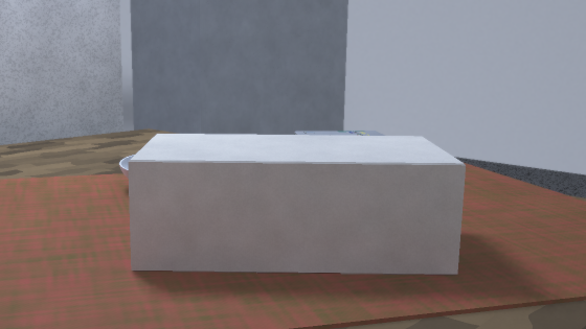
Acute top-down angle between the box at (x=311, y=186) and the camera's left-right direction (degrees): 2 deg
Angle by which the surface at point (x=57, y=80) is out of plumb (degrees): 0 deg
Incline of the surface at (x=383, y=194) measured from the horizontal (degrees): 90 deg
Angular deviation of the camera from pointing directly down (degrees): 80 deg
